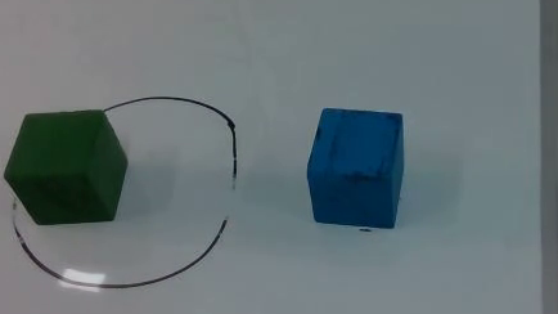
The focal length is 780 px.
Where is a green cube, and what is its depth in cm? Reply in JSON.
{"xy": [66, 165], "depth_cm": 44.5}
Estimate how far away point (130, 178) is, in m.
0.504
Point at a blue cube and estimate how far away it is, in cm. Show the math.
Position in the image: (355, 169)
Edges: (351, 226), (359, 111)
Size in pixels = sqrt((359 - 351)^2 + (226 - 111)^2) = 115 px
Physical size ≈ 6.7 cm
Depth = focal length * physical size / size in pixels = 780 * 6.7 / 115 = 45.4 cm
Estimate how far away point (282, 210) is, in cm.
47.8
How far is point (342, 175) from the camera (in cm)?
42.8
